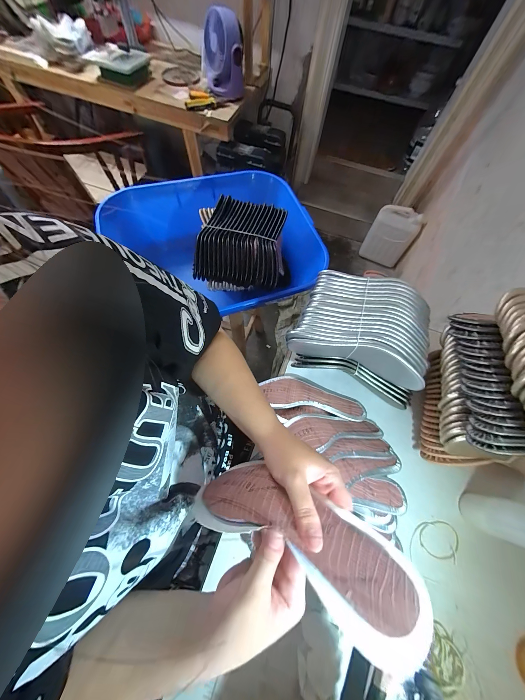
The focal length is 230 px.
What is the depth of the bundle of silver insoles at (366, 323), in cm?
44.6
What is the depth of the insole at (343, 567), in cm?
24.4
